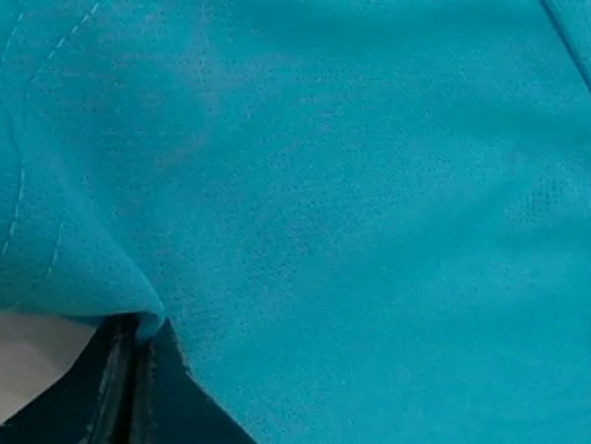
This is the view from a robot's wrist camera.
Query: In this picture, how far from the camera is the point at (576, 341)?
1) 23.2 cm
2) 37.5 cm
Result: 1
Query: Where along the depth axis is the point at (484, 247), counting from the camera?
1) 2.0 cm
2) 4.4 cm
3) 20.3 cm
4) 9.4 cm
Result: 3
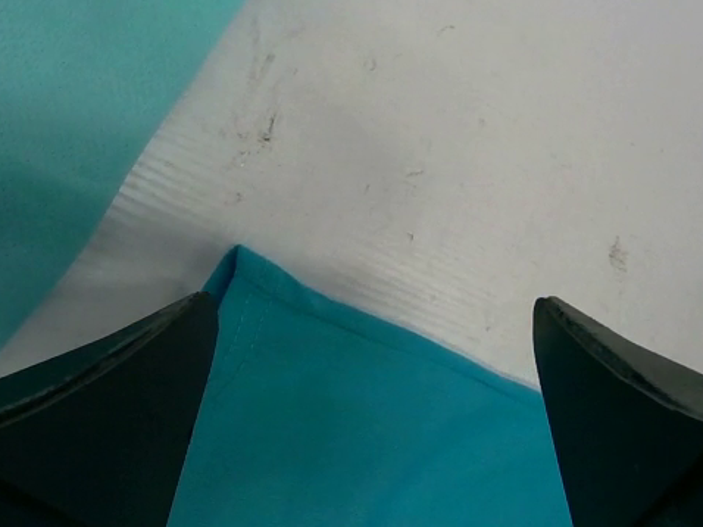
Query: In this picture, how far from the camera is the point at (190, 452)?
1) 11.7 cm
2) 29.6 cm
3) 47.1 cm
4) 18.6 cm
Result: 4
Query: Where along the depth axis is the point at (97, 458), counting from the camera?
1) 4.5 cm
2) 9.6 cm
Result: 2
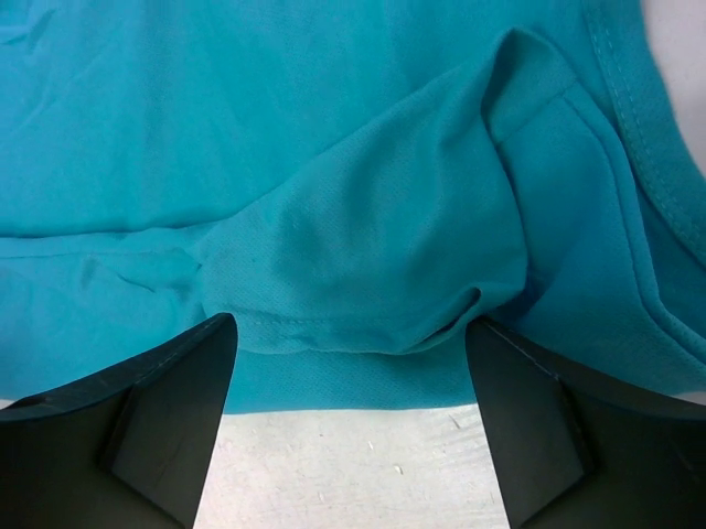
Query: In this picture, how far from the camera is the point at (316, 241)?
1) 18.6 cm
2) 37.5 cm
Result: 1
Query: Where along the depth axis is the point at (592, 133), counting from the camera?
1) 27.0 cm
2) 13.1 cm
3) 55.7 cm
4) 6.3 cm
Result: 2
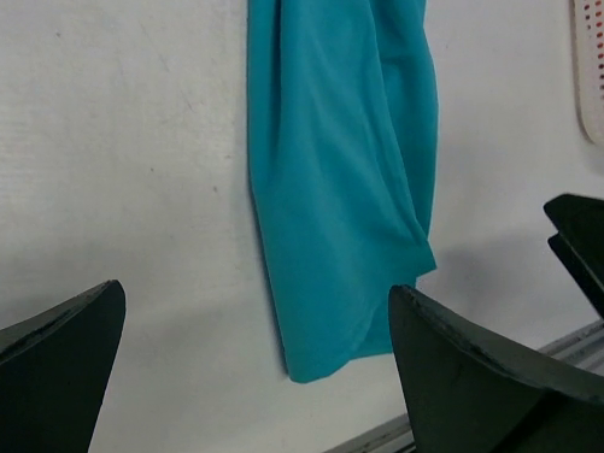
Query: In this picture, how far from the camera is the point at (180, 194)?
1) 15.6 cm
2) 24.0 cm
3) 37.1 cm
4) 10.1 cm
Result: 2
Query: Where along the depth axis is the point at (146, 428), counting from the camera?
1) 48.6 cm
2) 10.6 cm
3) 22.7 cm
Result: 3
